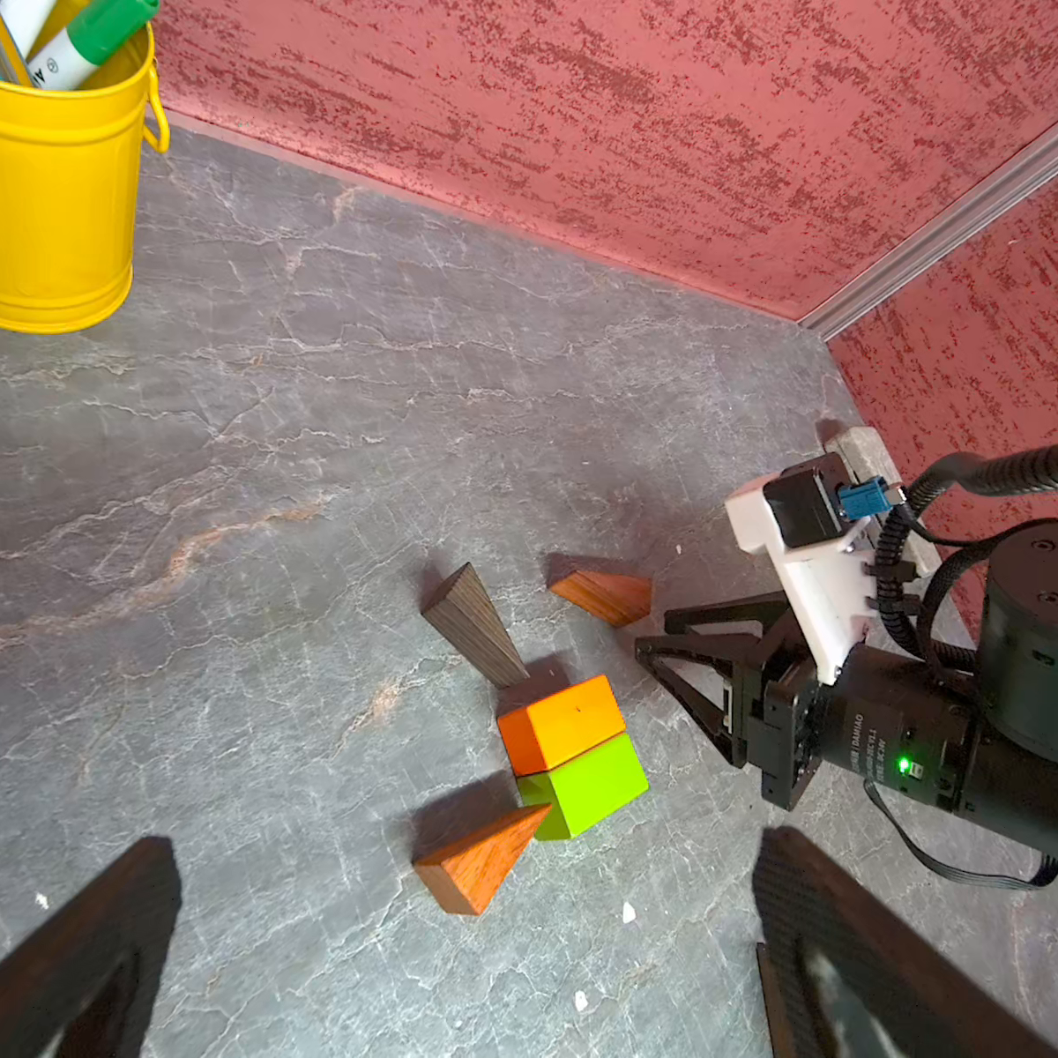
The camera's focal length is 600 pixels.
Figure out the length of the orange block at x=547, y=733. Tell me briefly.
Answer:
The length of the orange block at x=547, y=733 is about 6.5 cm.
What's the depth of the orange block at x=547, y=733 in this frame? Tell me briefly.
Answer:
Seen from the camera, the orange block at x=547, y=733 lies at a depth of 29.8 cm.
